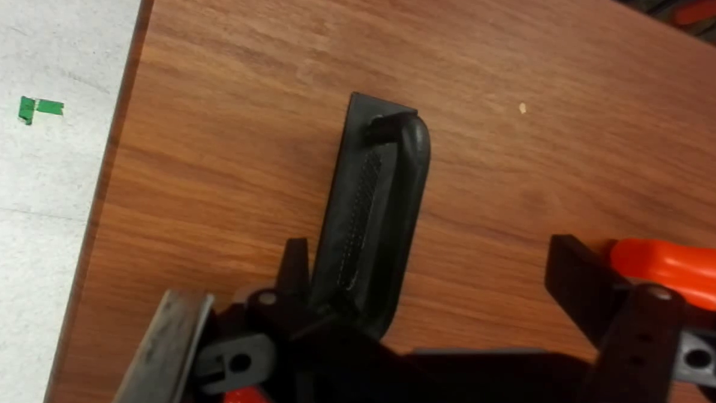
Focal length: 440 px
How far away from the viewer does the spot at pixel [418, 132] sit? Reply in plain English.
I'd say 16.6 cm.
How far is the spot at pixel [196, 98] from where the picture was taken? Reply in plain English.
Close to 19.2 cm.
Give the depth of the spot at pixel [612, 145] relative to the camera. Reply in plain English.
The spot at pixel [612, 145] sits about 25.5 cm away.
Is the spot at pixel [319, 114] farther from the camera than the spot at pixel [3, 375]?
no
